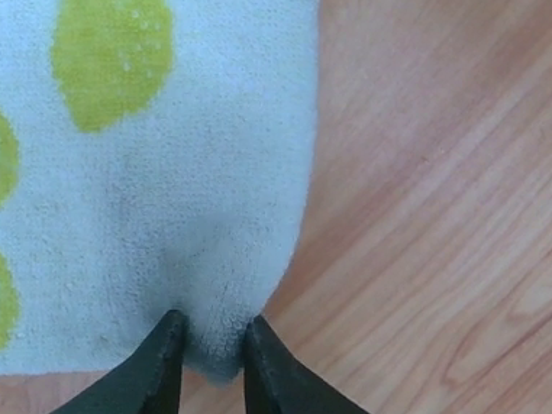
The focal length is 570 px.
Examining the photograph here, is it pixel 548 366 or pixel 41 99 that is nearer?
pixel 41 99

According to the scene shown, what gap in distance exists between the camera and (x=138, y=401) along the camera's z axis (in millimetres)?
86

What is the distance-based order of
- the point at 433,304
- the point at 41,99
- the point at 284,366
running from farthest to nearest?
the point at 433,304 > the point at 41,99 > the point at 284,366

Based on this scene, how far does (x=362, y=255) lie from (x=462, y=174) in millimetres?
32

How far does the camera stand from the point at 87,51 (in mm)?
132

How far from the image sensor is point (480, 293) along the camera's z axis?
0.154 m

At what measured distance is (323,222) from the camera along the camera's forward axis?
0.149 metres

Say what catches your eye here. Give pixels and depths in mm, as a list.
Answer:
- towel (35, 122): 132 mm

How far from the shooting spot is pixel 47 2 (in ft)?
0.424

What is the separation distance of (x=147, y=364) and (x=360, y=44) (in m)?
0.092

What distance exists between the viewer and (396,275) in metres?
0.152

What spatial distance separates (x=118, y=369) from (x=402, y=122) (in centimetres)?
9.2

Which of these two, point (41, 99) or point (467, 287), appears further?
point (467, 287)

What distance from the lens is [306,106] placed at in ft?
0.468

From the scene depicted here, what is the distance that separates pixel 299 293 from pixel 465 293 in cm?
4.4

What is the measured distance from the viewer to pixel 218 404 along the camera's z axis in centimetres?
15.3

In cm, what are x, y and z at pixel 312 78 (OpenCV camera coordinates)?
(0.8, -3.1, 14.2)

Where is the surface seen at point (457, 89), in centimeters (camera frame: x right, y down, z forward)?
(4.4, -2.9, 14.7)
